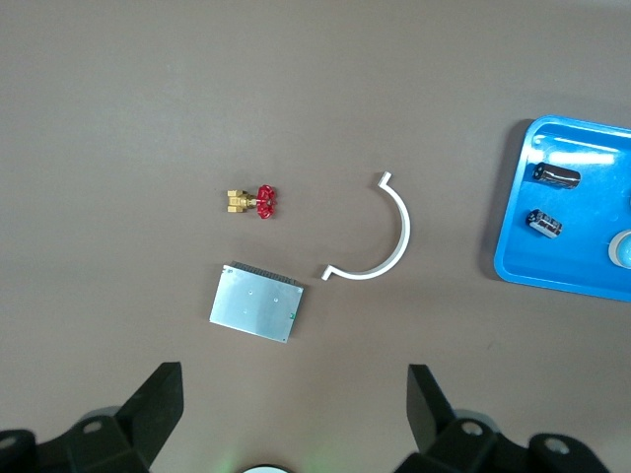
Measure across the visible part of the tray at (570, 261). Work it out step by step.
Real size ≈ 26.5 cm
Edge pixels: (560, 290), (589, 122)
Size in the image = √((589 - 560)² + (290 - 122)²) = 170 px
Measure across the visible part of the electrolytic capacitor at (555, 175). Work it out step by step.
Real size ≈ 6.9 cm
Edge pixels: (534, 170), (579, 182)
Size in the image = √((579 - 534)² + (182 - 170)²) = 47 px
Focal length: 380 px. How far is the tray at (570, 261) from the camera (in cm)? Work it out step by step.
Depth = focal length × real size / size in the image = 380 × 26.5 / 170 = 59.2 cm
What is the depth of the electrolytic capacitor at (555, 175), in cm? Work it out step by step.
Depth = focal length × real size / size in the image = 380 × 6.9 / 47 = 55.8 cm
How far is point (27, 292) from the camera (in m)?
0.639
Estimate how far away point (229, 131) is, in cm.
59.9
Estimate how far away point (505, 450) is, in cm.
10.1
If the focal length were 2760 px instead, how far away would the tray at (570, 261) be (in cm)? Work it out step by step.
Depth = focal length × real size / size in the image = 2760 × 26.5 / 170 = 430.2 cm
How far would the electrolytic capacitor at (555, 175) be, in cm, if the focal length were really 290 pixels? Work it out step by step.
Depth = focal length × real size / size in the image = 290 × 6.9 / 47 = 42.6 cm
